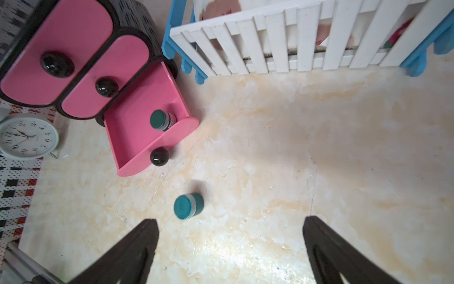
> How far must the arm move sideways so the gripper is aligned with the small blue-lidded plastic jar at (188,205) in meters? A rough figure will do.
0.06 m left, roughly.
> Depth of the small blue-lidded plastic jar at (188,205) from the viewer in meters? A rough figure will do.
Roughly 0.23 m.
